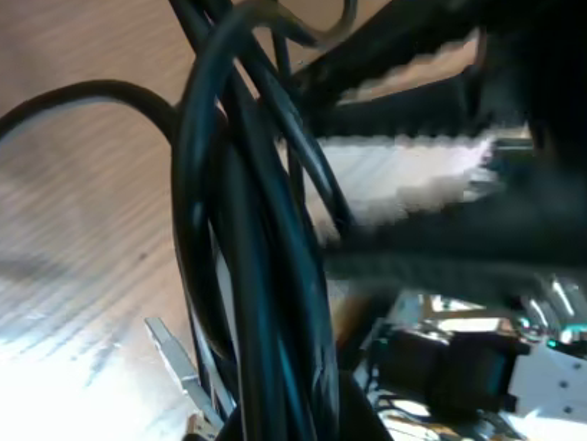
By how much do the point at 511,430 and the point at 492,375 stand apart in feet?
0.167

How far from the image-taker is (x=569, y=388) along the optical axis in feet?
1.107

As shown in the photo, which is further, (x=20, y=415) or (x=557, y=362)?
(x=557, y=362)

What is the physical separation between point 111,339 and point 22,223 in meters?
0.079

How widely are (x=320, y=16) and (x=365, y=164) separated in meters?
0.149

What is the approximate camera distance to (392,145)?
50.4 cm

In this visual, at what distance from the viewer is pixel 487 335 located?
0.403 meters

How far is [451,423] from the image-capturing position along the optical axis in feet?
1.314

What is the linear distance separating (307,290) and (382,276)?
3.4 cm

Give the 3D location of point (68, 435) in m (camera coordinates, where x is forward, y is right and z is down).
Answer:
(0.236, -0.115, 0.110)

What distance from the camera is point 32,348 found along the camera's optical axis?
217mm

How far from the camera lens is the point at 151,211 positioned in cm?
26.1

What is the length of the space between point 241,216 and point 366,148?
0.409m

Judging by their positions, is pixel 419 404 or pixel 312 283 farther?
pixel 419 404

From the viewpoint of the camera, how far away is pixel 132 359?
263mm

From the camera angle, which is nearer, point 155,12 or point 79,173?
point 79,173

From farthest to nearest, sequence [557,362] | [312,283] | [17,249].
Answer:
1. [557,362]
2. [17,249]
3. [312,283]

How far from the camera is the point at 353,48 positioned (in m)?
0.114

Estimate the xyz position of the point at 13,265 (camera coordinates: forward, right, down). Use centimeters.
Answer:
(20.5, -12.2, 2.0)

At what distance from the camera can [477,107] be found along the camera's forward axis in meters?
0.132

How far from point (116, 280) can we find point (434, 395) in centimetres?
29.3

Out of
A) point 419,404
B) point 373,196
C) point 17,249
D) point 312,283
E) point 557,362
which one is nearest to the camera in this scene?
point 312,283

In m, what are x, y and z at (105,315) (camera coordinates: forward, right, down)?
(0.245, -0.098, 0.050)
